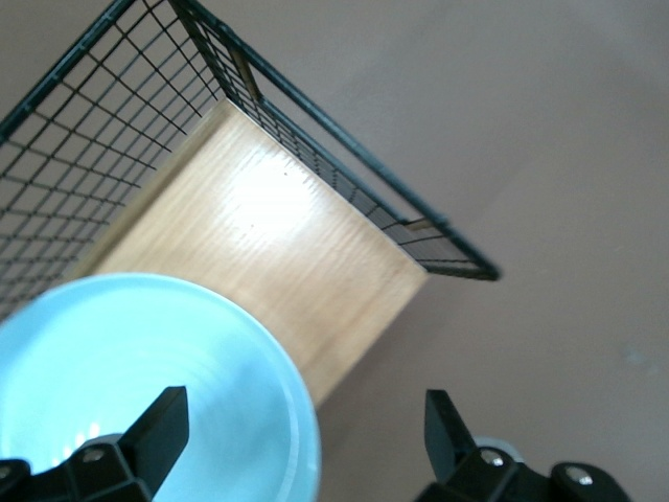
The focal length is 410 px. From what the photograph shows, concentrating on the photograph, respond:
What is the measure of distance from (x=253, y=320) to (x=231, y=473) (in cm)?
8.2

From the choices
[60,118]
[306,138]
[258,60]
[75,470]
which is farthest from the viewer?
[60,118]

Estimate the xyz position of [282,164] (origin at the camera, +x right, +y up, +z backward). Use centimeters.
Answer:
(-3.0, 4.9, -22.4)

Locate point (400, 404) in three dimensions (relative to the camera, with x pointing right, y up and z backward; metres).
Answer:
(0.061, -0.145, -0.385)

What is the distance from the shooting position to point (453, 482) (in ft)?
0.30

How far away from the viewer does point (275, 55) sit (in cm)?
38.2

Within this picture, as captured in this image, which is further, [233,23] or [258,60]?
[233,23]

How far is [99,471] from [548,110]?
17.24 inches

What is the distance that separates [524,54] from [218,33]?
35.6cm

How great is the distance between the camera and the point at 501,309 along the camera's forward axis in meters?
0.39

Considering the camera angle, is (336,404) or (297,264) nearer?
(297,264)

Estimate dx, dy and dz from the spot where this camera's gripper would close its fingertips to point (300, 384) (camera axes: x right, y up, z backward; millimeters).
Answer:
(-9, -10, -51)

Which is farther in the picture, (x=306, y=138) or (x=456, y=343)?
(x=456, y=343)

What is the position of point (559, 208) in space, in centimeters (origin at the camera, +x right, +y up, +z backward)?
(21.6, 4.3, -39.1)

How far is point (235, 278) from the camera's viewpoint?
22.5 cm

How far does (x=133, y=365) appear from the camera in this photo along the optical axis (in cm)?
21.3

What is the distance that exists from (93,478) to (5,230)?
379 millimetres

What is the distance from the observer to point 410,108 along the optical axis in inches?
15.22

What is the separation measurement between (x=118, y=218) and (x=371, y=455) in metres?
0.31

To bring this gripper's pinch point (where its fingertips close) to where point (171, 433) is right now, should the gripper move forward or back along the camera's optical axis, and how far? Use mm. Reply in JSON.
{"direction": "back", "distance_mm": 29}

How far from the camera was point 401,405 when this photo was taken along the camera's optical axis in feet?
1.26

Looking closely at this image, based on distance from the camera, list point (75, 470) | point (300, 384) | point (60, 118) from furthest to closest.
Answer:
point (60, 118), point (300, 384), point (75, 470)

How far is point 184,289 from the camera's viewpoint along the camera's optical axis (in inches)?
8.29

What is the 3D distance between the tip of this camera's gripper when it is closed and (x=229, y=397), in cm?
7.2

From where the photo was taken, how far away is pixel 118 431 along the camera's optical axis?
0.21 m

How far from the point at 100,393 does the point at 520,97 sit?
417 mm

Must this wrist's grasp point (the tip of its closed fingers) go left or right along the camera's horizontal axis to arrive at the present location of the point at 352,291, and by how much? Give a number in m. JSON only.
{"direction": "right", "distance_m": 0.020}
